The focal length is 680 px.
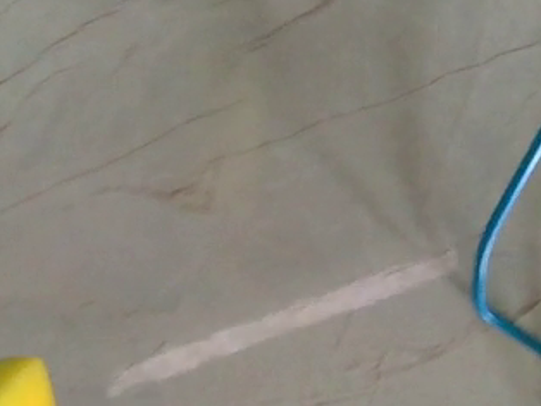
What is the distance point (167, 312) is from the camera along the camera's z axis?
0.135 meters

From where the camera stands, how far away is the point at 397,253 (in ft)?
0.397

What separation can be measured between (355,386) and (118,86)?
7.2cm

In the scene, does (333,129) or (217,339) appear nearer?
(333,129)

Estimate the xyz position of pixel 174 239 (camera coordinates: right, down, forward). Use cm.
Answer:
(-1.8, 0.7, 12.7)

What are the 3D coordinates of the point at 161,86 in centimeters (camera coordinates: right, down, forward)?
(-1.9, -2.0, 11.5)

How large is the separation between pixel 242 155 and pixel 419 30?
37mm

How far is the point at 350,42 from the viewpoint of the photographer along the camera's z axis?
10.7 cm

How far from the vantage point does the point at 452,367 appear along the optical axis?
12.9 cm

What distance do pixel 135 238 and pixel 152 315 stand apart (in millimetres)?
17

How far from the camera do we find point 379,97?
110 mm

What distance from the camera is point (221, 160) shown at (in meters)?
0.119

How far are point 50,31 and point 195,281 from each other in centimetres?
5.2

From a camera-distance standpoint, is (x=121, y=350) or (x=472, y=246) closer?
(x=472, y=246)

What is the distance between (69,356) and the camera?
14.3 cm

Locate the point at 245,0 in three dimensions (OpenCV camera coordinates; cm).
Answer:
(-0.4, -3.3, 10.6)

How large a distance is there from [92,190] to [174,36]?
1.33 inches

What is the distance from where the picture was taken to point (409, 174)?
0.375ft

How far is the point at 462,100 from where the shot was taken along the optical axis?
0.108 meters
